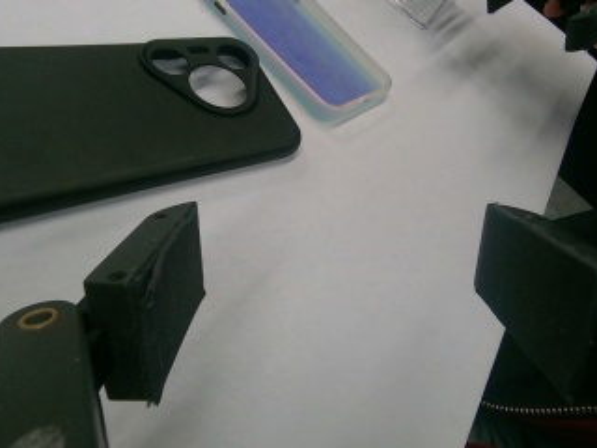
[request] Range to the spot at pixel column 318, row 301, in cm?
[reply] ~17.6 cm
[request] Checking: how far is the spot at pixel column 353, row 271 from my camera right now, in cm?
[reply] ~19.1 cm
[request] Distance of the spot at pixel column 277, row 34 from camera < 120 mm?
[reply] Nope
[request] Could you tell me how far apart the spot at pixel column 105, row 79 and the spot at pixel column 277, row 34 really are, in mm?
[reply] ~123 mm
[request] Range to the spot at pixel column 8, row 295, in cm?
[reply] ~13.2 cm
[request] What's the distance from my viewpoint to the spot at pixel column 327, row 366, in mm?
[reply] ~163 mm
